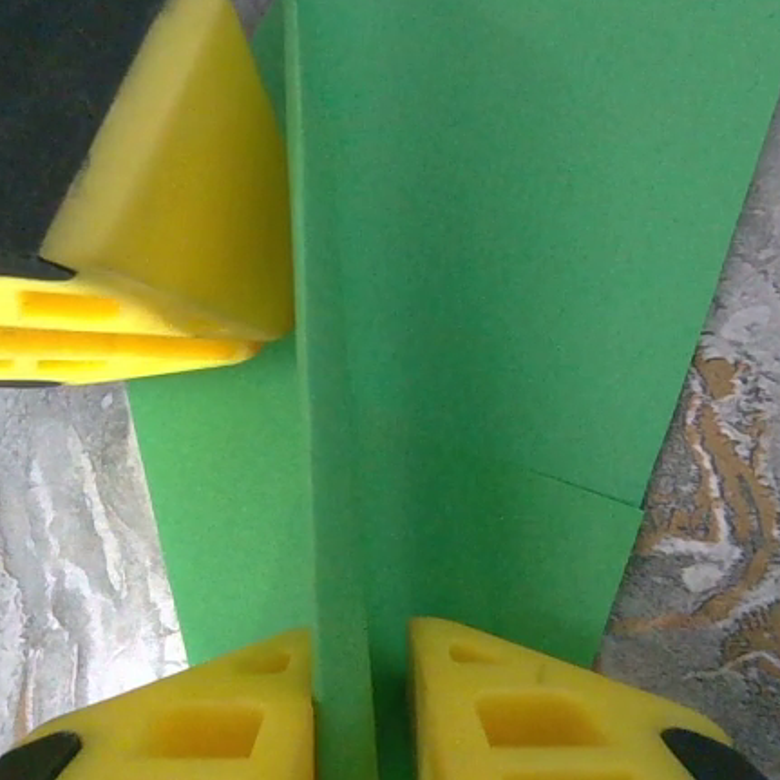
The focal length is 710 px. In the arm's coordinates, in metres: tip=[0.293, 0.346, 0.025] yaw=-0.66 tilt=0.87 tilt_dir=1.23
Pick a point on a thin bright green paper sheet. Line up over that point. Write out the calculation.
Thin bright green paper sheet: pixel (529, 134)
Where the gripper would land: (372, 657)
Gap right in the picture ≈ 0.028 m
Gap up in the picture ≈ 0.078 m
Picture right, in the arm's axes = (cos(yaw), sin(yaw)) = (cos(-0.66), sin(-0.66)) = (0.790, -0.613)
Picture up, in the arm's axes = (-sin(yaw), cos(yaw)) = (0.613, 0.790)
Move = gap right · picture right + gap up · picture up = 0.028 · (0.790, -0.613) + 0.078 · (0.613, 0.790) = (0.070, 0.044) m
Target = tip + move = (0.293, 0.346) + (0.070, 0.044) = (0.363, 0.390) m
Length of the move = √(0.070² + 0.044²) = 0.083 m
Lined up before the move (within 0.02 m)? 0.083 ≥ 0.02, so no
